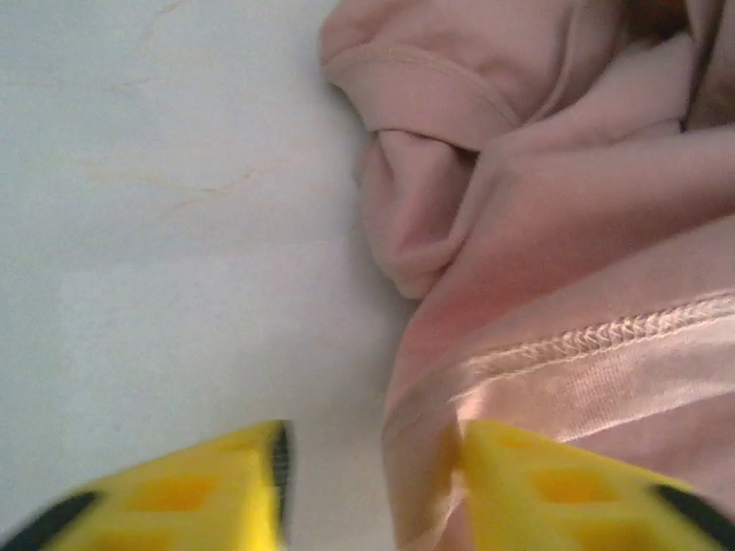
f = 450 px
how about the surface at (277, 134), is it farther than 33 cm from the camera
no
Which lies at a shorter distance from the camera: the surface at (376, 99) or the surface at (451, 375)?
surface at (451, 375)
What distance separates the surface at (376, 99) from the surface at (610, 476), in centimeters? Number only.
12.8
